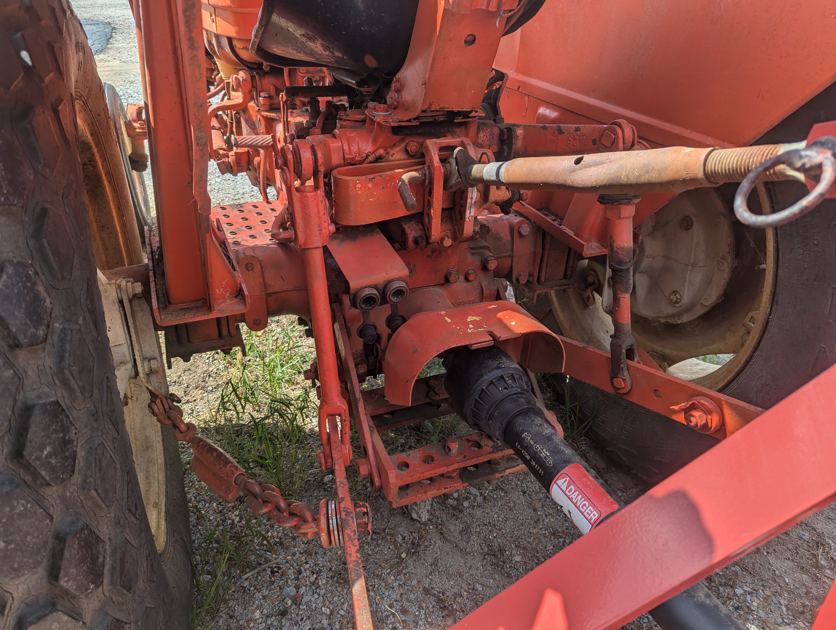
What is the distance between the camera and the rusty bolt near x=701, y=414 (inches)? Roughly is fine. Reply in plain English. About 42 in.
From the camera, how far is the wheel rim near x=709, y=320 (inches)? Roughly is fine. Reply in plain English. Close to 55 in.
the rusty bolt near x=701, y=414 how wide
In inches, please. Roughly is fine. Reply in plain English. Something like 2 in.
